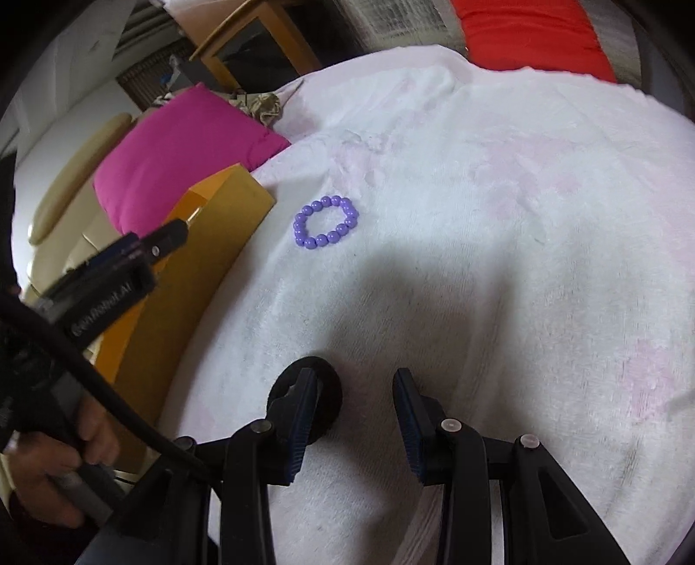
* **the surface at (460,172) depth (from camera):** 17.3cm
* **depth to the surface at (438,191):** 17.4cm
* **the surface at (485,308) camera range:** 11.9cm
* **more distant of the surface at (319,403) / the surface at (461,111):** The surface at (461,111)
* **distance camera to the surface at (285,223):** 23.9cm
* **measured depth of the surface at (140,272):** 9.1cm
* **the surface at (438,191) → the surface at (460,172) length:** 2.7cm
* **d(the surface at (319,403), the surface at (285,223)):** 17.7cm
